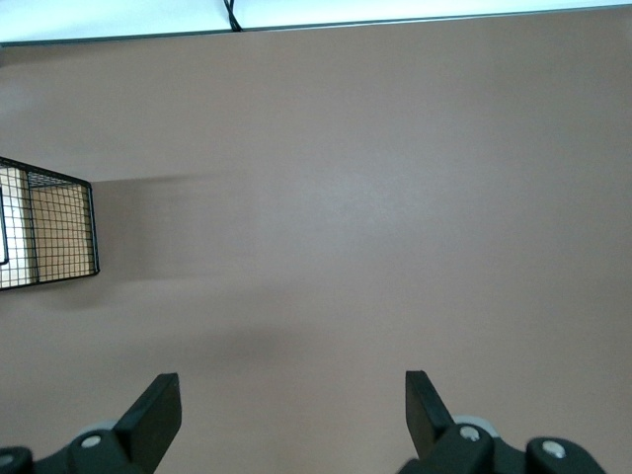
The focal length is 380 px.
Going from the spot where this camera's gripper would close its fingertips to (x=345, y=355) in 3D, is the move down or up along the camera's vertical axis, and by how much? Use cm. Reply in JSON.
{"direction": "down", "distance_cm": 14.0}

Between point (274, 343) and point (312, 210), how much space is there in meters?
0.235

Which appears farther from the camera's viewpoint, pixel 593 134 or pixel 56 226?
pixel 593 134

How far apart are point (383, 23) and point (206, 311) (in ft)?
1.896

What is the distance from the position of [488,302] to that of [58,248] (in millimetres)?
694

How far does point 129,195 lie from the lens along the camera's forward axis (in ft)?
2.113

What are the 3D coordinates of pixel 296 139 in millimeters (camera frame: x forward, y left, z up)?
(649, 37, 168)

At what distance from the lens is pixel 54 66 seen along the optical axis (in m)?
0.640

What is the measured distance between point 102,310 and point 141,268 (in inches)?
3.91

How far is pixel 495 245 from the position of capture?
65.8 centimetres

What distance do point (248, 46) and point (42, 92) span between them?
0.355 meters

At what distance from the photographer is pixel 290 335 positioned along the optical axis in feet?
2.143

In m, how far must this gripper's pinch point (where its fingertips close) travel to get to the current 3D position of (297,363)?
0.515

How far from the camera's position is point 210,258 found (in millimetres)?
649

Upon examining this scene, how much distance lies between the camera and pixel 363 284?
655 mm

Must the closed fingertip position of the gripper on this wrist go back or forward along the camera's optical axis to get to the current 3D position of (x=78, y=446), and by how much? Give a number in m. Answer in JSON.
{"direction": "back", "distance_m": 0.063}

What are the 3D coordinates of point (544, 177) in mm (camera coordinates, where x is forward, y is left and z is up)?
(659, -393, 107)

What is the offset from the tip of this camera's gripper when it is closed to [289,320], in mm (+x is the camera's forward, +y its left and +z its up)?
(489, 38, -80)

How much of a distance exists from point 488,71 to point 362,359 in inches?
21.34

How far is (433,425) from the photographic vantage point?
4.45 inches

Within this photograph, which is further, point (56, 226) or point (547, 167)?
point (547, 167)

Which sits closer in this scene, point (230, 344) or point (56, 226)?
point (56, 226)

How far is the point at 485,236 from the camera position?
2.157 feet

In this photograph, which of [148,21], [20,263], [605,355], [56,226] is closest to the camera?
[20,263]

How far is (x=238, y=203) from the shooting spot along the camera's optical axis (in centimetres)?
64.9

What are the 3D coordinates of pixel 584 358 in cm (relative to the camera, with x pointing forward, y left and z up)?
(66.3, -46.6, -21.1)

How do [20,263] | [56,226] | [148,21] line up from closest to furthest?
[20,263]
[56,226]
[148,21]
